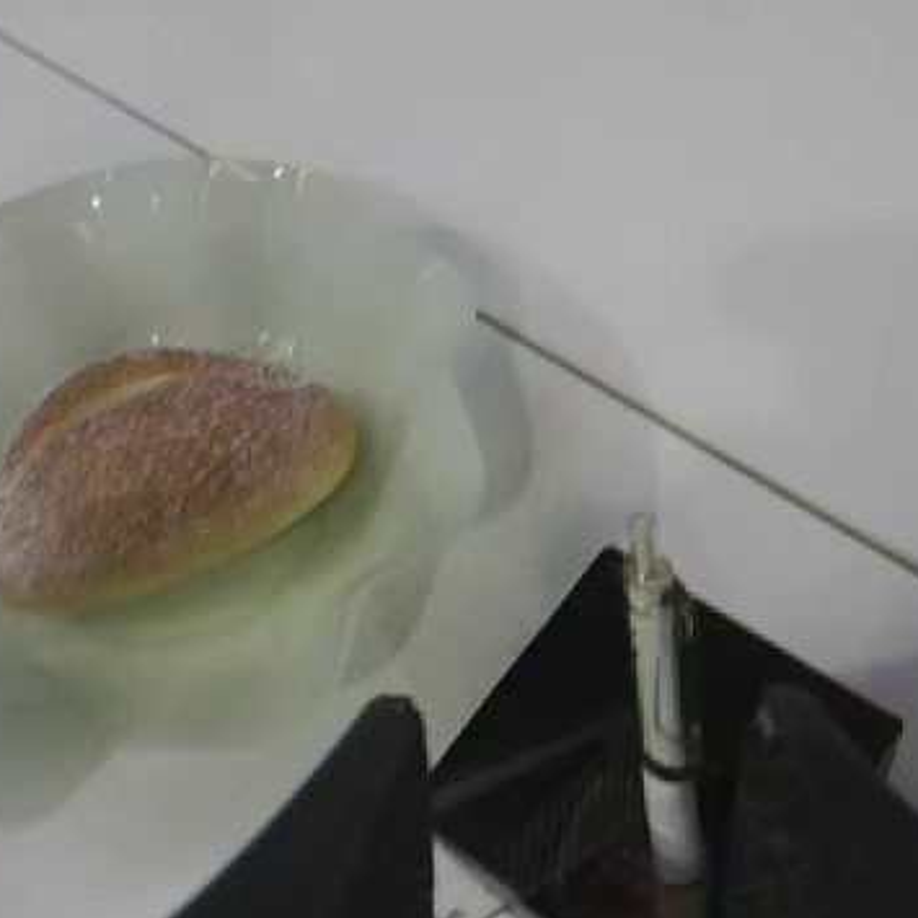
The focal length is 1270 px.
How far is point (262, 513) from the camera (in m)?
0.372
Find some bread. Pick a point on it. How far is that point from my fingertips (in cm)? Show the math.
Where the fingertips would meet: pixel (574, 729), depth ≈ 12.1 cm
Bread: pixel (171, 459), depth ≈ 35.2 cm
Forward = object depth - fingertip depth = 35.2 - 12.1 = 23.1 cm
Right of the fingertips ≈ -11.4 cm
Down from the fingertips ≈ -2.7 cm
Straight-line distance = √(forward² + right² + down²) = √(23.1² + (-11.4)² + (-2.7)²) = 25.9 cm
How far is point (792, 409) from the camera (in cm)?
41.0
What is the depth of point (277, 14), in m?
0.536
